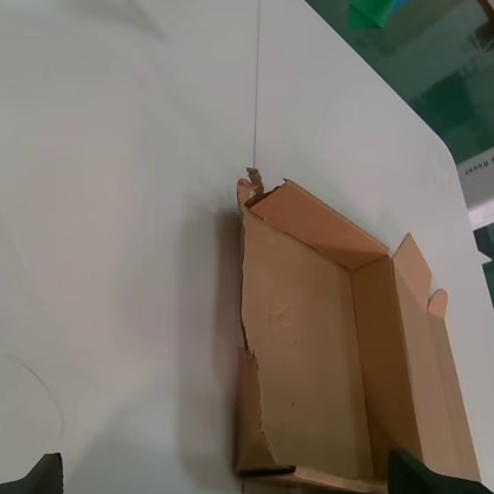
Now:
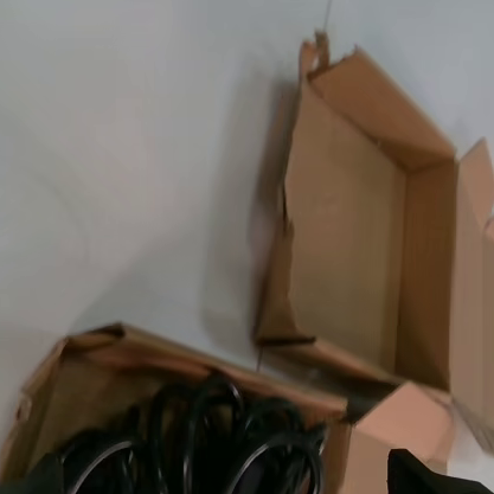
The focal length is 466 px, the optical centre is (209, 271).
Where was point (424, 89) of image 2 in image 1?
[349, 191]
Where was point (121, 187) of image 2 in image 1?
[88, 348]
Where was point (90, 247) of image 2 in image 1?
[64, 415]
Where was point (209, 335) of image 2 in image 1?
[190, 478]
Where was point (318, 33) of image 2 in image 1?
[250, 171]
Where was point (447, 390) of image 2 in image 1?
hidden
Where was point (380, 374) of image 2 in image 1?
[362, 487]
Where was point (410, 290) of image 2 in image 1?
[372, 385]
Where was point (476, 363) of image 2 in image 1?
[447, 441]
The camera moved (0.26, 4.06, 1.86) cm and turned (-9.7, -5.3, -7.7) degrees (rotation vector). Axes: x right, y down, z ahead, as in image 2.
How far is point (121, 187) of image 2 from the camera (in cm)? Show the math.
Same point in image 1: (88, 348)
Lens distortion: small
With the camera's turn undone = (88, 348) rotated by (9.7, 5.3, 7.7) degrees = (130, 254)
Disparity in y = 254 - 187 = 67 px
Pixels from centre = 254 - 271 = -17 px
Depth = (focal length · move down - pixels from centre · move ahead) / disparity = (466 · 4.06 - (-17) · 1.86) / 67 = (1891.96 - (-31.62)) / 67 = 1923.58 / 67 = 28.7 cm
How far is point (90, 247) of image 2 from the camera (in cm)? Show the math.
Same point in image 1: (64, 415)
Lens distortion: small
With the camera's turn undone = (64, 415) rotated by (9.7, 5.3, 7.7) degrees = (102, 313)
Disparity in y = 313 - 247 = 66 px
Pixels from centre = 313 - 271 = 42 px
Depth = (focal length · move down - pixels from centre · move ahead) / disparity = (466 · 4.06 - 42 · 1.86) / 66 = (1891.96 - 78.12) / 66 = 1813.84 / 66 = 27.5 cm
